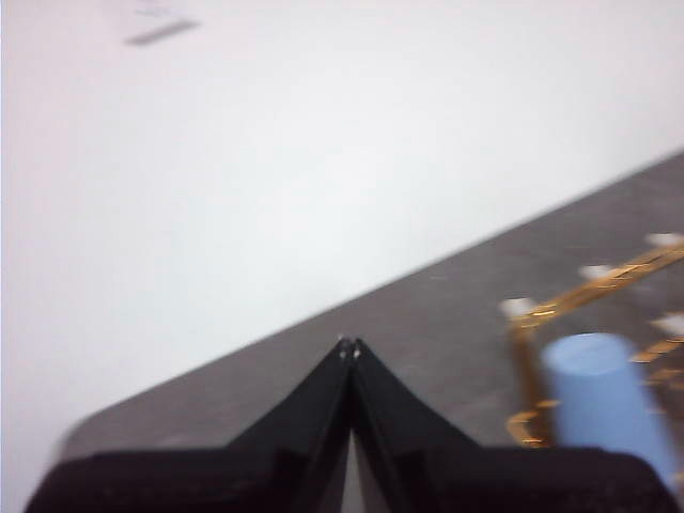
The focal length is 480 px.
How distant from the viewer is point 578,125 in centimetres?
83.6

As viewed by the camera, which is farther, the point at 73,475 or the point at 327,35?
the point at 327,35

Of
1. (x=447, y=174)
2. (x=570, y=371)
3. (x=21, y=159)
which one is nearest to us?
(x=570, y=371)

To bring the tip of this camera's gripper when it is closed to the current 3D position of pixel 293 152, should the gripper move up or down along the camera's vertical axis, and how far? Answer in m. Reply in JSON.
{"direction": "up", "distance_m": 0.184}

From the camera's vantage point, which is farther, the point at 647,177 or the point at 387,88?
the point at 647,177

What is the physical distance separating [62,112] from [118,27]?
132mm

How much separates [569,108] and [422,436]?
0.865 metres

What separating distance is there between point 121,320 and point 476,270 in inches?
21.78

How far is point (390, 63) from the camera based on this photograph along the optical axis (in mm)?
719

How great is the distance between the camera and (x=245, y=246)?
0.750 m

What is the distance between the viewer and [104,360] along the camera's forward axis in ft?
2.458

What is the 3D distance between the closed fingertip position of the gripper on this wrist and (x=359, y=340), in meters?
0.584

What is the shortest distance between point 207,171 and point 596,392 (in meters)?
0.567

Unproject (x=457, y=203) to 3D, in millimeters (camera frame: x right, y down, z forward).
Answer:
(183, -91, 826)

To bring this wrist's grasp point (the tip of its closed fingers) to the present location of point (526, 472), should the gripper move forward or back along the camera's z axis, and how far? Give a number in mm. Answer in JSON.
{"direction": "back", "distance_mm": 79}

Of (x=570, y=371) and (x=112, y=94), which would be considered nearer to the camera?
(x=570, y=371)

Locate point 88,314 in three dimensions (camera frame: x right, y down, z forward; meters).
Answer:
(-0.386, 0.085, 0.720)

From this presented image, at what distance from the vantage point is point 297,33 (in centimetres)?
67.5

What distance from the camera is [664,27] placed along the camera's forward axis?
811 mm

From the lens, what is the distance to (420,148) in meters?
0.774

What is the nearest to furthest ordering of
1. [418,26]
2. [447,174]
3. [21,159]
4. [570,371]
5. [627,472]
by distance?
1. [627,472]
2. [570,371]
3. [21,159]
4. [418,26]
5. [447,174]

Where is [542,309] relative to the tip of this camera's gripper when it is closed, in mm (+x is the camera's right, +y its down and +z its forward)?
(152, 15, 253)

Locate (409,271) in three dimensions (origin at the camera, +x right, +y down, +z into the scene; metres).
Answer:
(0.103, 0.026, 0.839)

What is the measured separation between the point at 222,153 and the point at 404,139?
27.8 cm

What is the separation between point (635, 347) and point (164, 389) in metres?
0.662

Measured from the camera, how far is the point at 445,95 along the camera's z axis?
75.5 cm

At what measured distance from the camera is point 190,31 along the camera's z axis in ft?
2.114
